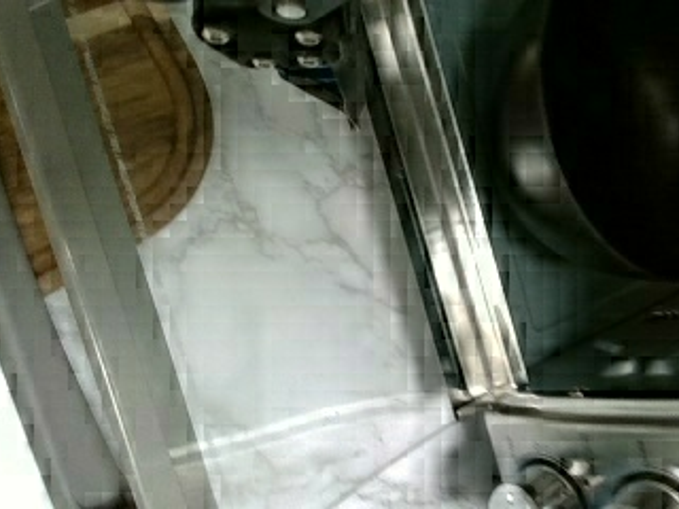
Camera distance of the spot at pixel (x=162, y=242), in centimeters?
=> The camera is 28.5 centimeters from the spot at pixel (x=162, y=242).
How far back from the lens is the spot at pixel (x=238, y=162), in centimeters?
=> About 30.4 centimeters.
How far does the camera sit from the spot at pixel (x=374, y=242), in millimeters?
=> Its depth is about 335 millimeters.
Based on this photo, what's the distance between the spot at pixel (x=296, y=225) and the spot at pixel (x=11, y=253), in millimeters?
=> Somewhere around 122 millimeters.
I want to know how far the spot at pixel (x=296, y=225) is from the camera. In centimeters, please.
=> Around 31.5 centimeters.
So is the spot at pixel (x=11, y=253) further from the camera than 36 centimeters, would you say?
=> Nope
